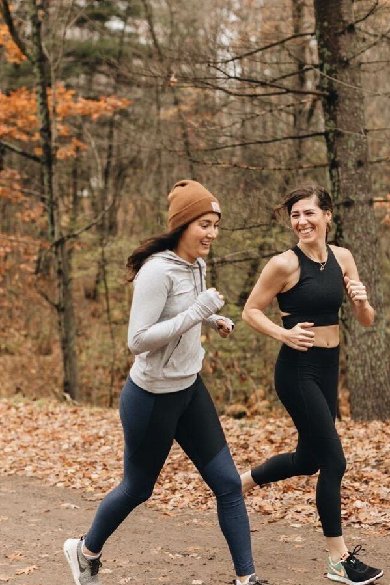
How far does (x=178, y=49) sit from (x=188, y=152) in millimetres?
1422

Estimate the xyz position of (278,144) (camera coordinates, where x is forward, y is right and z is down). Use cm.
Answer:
(1277, 146, -257)

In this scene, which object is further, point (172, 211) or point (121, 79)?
point (121, 79)

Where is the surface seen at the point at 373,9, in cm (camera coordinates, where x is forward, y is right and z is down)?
(831, 202, -320)

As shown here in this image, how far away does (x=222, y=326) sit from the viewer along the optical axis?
13.1 ft

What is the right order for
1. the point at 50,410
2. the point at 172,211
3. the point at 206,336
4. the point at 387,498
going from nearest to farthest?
1. the point at 172,211
2. the point at 387,498
3. the point at 50,410
4. the point at 206,336

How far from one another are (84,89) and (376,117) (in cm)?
895

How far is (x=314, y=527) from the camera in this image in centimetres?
555

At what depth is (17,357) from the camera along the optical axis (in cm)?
2211

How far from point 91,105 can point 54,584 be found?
468 inches

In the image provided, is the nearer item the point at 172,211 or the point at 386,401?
the point at 172,211

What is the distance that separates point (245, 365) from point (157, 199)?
21.7ft

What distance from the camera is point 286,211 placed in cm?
454

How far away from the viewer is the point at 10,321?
24360mm

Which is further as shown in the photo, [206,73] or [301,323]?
[206,73]

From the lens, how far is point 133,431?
3.86m

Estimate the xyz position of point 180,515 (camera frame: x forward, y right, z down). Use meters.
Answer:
(6.14, -0.12, 1.88)

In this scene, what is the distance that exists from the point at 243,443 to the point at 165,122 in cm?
1334

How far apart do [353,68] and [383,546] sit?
18.1 feet

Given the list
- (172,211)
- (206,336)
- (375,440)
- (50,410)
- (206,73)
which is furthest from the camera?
(206,336)

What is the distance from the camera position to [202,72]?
940cm

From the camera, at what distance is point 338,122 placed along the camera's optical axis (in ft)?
27.7

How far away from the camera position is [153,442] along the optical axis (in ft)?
12.7
